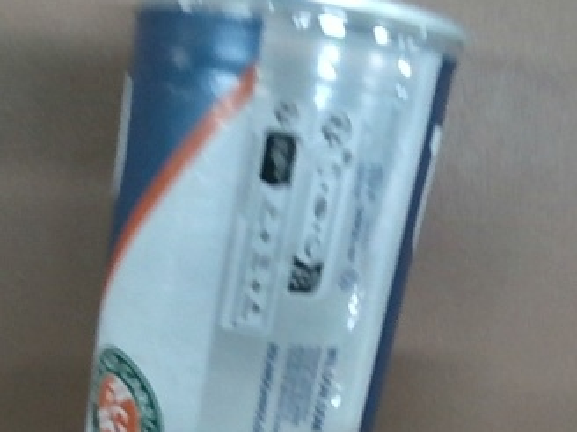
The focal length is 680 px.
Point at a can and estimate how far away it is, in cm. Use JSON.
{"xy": [285, 99], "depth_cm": 12.5}
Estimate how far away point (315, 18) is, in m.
0.12
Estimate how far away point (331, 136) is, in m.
0.13
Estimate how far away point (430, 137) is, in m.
0.14
